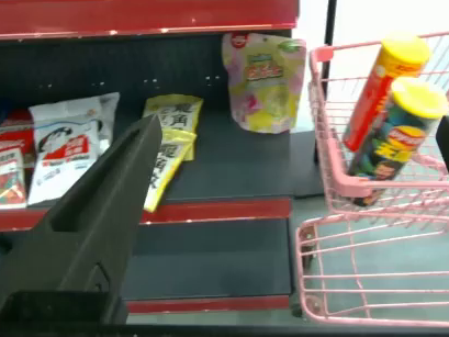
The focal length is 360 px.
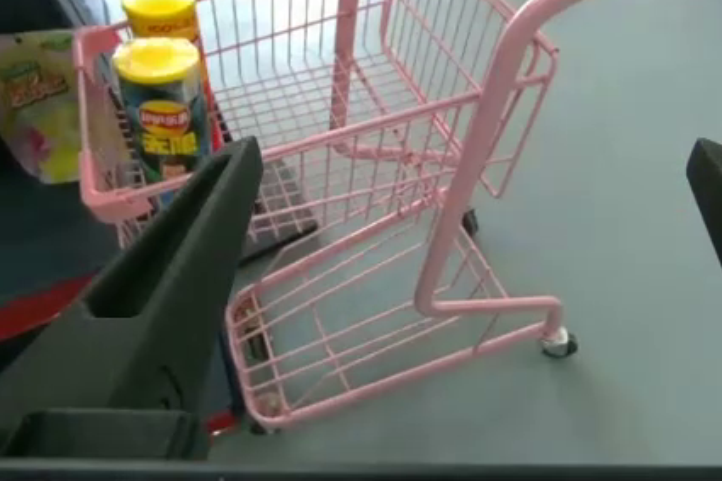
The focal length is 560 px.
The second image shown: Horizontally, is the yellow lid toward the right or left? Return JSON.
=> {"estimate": "left"}
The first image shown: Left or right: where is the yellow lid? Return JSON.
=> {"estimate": "right"}
